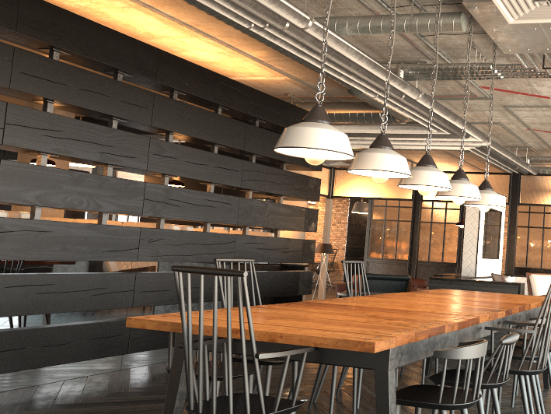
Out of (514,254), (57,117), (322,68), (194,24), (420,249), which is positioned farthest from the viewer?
(420,249)

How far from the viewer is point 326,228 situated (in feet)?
44.8

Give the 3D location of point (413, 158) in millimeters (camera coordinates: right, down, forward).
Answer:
(2774, -1038, 13683)

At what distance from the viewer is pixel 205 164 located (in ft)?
22.4

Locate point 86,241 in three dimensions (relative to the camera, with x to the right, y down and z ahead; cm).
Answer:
(-135, 27, 583)

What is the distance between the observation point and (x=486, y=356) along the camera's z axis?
694cm

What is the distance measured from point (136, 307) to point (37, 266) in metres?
0.98

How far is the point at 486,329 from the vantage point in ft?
12.1

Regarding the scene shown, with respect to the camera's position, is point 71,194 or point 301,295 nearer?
point 71,194

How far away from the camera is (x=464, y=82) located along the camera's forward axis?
716cm

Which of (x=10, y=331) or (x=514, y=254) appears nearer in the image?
(x=10, y=331)

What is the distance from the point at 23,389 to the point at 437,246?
30.5 feet

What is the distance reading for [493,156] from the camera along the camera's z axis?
9651mm

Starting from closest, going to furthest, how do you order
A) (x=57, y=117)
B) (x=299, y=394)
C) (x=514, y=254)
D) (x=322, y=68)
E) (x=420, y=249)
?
(x=322, y=68) → (x=299, y=394) → (x=57, y=117) → (x=514, y=254) → (x=420, y=249)

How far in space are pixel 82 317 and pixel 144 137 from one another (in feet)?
5.01

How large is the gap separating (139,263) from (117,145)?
1028mm

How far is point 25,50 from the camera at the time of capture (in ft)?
17.6

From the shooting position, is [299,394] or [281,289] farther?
[281,289]

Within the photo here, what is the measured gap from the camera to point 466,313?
12.1ft

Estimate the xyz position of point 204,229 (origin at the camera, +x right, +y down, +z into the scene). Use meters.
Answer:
(-0.65, 0.22, 7.10)

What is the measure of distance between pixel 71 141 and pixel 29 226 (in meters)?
0.70

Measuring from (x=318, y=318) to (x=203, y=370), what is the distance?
26.4 inches

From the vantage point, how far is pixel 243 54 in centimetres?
742
